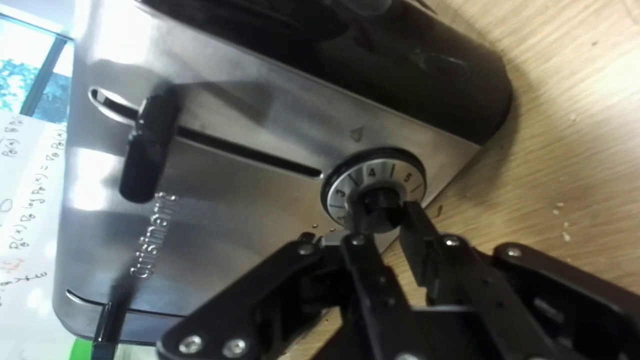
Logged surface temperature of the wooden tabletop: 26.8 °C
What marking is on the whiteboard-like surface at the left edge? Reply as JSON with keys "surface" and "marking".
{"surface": "white", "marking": "handwritten formulas"}
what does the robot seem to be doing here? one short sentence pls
The gripper seems to be turning the numbered dial on a toaster.
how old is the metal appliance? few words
Can't tell from the photo.
Given pixel [126, 286] and pixel [514, 278], return the one closer to the camera.
pixel [514, 278]
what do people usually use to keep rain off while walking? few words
An umbrella or raincoat.
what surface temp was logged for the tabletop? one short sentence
The tabletop's logged surface temperature was 26.8 °C.
Estimate the true distance between the small round silvery-grey dial located at [377, 185] and pixel [126, 286]. Answer in centimeters. Number only.
14.4
the depth at the small round silvery-grey dial located at [377, 185] in centimeters? Number only.
16.0
